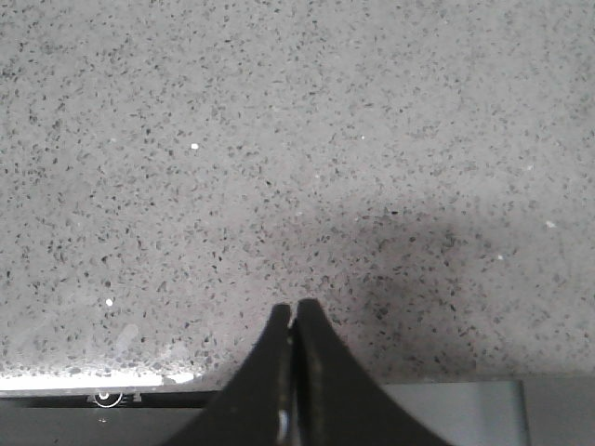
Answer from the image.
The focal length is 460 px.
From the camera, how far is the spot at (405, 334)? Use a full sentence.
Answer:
The distance between the lens and the spot at (405, 334) is 202 millimeters.
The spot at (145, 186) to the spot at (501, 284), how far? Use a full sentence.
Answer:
As the crow flies, the spot at (145, 186) to the spot at (501, 284) is 169 millimeters.
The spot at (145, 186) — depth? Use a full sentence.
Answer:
The camera is separated from the spot at (145, 186) by 212 millimeters.
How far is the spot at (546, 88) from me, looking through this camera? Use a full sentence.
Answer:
Seen from the camera, the spot at (546, 88) lies at a depth of 235 millimeters.
